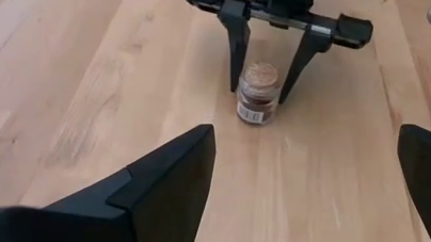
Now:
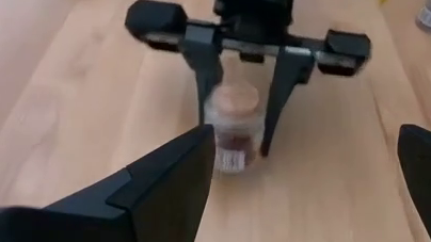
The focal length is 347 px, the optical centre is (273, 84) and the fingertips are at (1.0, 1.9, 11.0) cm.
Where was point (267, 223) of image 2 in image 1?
[287, 168]
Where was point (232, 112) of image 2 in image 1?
[258, 86]
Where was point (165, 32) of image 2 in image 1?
[210, 3]
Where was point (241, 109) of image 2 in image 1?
[264, 84]
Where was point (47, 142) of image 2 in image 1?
[114, 101]
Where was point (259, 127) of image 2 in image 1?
[277, 94]
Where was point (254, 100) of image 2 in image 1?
[274, 78]
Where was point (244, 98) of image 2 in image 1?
[267, 76]
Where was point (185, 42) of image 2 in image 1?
[221, 12]
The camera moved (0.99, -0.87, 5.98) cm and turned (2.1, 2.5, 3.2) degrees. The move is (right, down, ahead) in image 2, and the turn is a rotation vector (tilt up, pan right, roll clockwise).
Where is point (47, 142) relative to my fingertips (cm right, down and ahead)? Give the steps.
Same point in image 1: (114, 101)
Lens distortion: small
Without the rotation = (114, 101) rotated by (-2.1, -2.5, -3.2) degrees = (96, 124)
Parallax in x = 96 - 47 = 49 px
Pixels from centre = 96 - 273 = -177 px
Depth = (focal length * move right - pixels from centre * move ahead) / parallax = (347 * 0.99 - (-177) * 5.98) / 49 = (343.53 - (-1058.46)) / 49 = 1401.99 / 49 = 28.6 cm
Right of the camera: about -18.9 cm
Down from the camera: about 4.8 cm
Offset = (right, down, depth) - fingertips = (-18.9, 4.8, 28.6) - (1.0, 1.9, 11.0) = (-19.9, 2.9, 17.6) cm
Would the fingertips close on that exact spot? no
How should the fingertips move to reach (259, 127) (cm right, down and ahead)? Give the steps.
Same point in image 1: (277, 94)
Lens distortion: small
Without the rotation = (277, 94) rotated by (-2.1, -2.5, -3.2) degrees = (263, 107)
Parallax in y = 107 - 127 = -20 px
Pixels from centre = 107 - 84 = 23 px
Depth = (focal length * move down - pixels from centre * move ahead) / parallax = (347 * (-0.87) - 23 * 5.98) / (-20) = (-301.89 - 137.54) / (-20) = -439.43 / (-20) = 22.0 cm
Right of the camera = (x - centre x) * depth / focal length = (259 - 273) * 22.0 / 347 = -0.9 cm
Down from the camera = (y - centre y) * depth / focal length = (127 - 84) * 22.0 / 347 = 2.7 cm
Offset = (right, down, depth) - fingertips = (-0.9, 2.7, 22.0) - (1.0, 1.9, 11.0) = (-1.9, 0.8, 11.0) cm
Would the fingertips close on that exact spot? no
